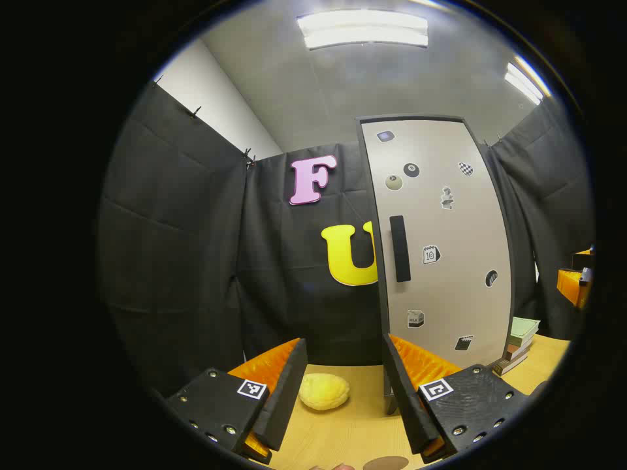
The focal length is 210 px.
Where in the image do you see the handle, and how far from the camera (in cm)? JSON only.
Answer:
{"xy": [400, 249], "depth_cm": 49.8}

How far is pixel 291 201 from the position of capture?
123.1 cm

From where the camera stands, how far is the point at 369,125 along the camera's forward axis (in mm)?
588

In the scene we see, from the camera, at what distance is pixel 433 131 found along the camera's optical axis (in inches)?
20.71

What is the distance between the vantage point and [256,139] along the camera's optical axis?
97.93 inches

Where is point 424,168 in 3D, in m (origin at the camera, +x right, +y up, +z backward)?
(0.319, 0.227, -0.515)

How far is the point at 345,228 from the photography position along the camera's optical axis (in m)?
1.060

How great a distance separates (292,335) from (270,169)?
4.039 ft

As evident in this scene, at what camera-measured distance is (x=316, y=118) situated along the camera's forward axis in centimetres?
256.4

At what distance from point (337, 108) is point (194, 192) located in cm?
233.5

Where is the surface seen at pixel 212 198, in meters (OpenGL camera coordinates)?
(-0.638, 0.258, -1.174)

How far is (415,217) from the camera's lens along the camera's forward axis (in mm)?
498

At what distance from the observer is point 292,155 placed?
1.387 m

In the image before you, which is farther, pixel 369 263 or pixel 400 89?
pixel 400 89

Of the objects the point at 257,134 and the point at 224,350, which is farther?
the point at 257,134

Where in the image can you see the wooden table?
(352,437)

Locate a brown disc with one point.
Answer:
[385, 463]

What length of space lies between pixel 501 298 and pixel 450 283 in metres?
0.194

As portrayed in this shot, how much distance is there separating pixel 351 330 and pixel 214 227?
100.2cm

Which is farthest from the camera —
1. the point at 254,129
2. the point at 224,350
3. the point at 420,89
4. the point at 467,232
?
the point at 254,129
